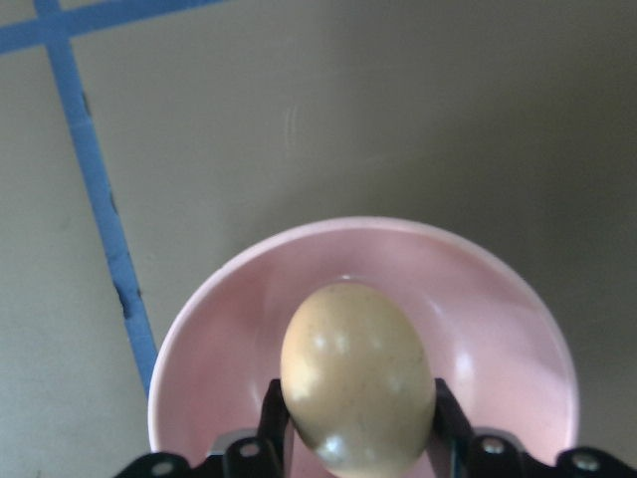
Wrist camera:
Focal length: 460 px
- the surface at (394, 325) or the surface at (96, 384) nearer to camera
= surface at (394, 325)
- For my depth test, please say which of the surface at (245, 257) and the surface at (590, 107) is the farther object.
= surface at (590, 107)
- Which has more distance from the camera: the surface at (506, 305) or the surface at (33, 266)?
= surface at (33, 266)
